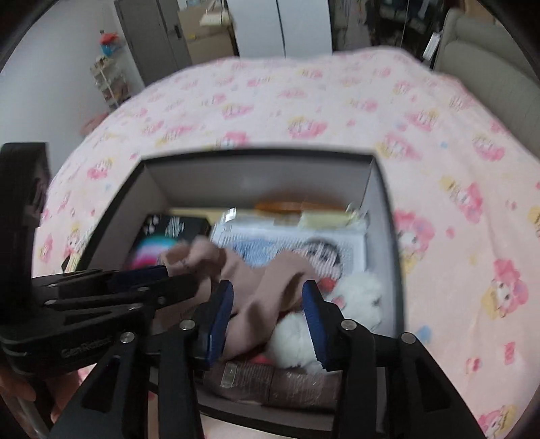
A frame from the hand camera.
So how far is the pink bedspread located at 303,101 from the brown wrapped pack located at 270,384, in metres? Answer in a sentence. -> Measured point to point, the pink bedspread located at 303,101 and the brown wrapped pack located at 270,384 are 0.563 m apart.
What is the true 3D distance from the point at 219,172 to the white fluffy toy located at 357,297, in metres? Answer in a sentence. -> The Euclidean distance from the point at 219,172 to the white fluffy toy located at 357,297 measures 0.204 m.
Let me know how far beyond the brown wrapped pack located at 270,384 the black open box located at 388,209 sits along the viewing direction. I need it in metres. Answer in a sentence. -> The depth of the black open box located at 388,209 exceeds that of the brown wrapped pack located at 270,384 by 0.025 m.
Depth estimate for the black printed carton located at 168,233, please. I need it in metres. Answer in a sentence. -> The z-distance from the camera to the black printed carton located at 168,233 is 0.242 m.
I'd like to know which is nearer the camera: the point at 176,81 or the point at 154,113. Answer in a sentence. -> Weighing the point at 176,81 against the point at 154,113 for camera distance, the nearer is the point at 154,113.
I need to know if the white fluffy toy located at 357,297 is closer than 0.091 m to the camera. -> No.
